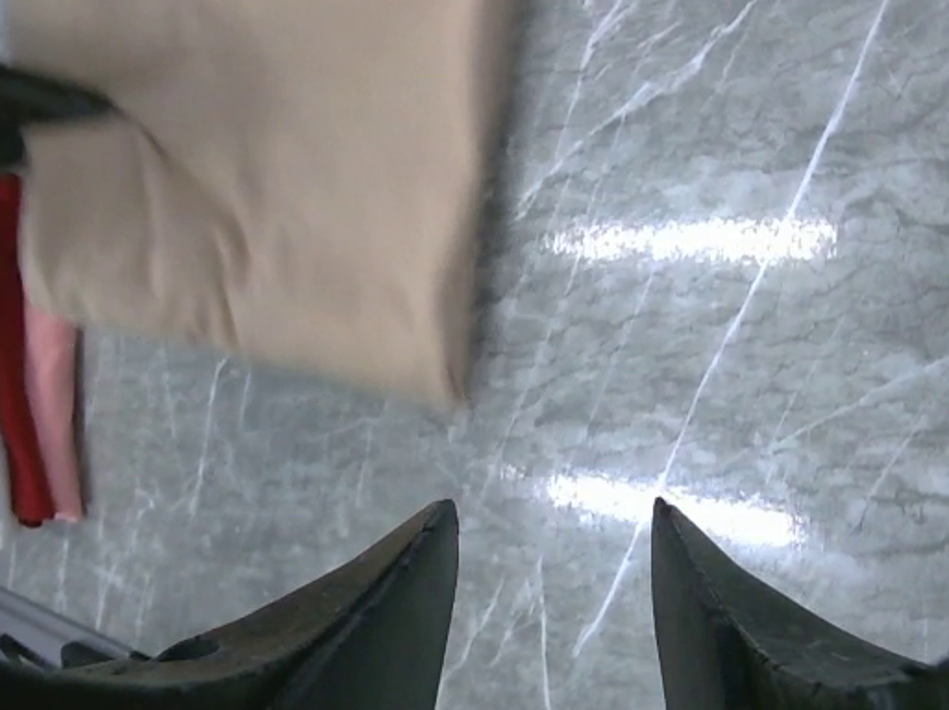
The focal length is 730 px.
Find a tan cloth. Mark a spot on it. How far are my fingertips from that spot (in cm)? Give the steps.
Where the fingertips would meet: at (550, 519), depth ≈ 14.9 cm
Tan cloth: at (276, 202), depth ≈ 33.7 cm
Forward = object depth − fingertip depth = 33.7 − 14.9 = 18.8 cm
Right of the fingertips ≈ -13.5 cm
Down from the fingertips ≈ -12.4 cm
Distance = √(forward² + right² + down²) = √(18.8² + (-13.5)² + (-12.4)²) = 26.3 cm
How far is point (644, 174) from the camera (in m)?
0.292
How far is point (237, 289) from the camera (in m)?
0.348
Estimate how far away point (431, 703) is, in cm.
12.6
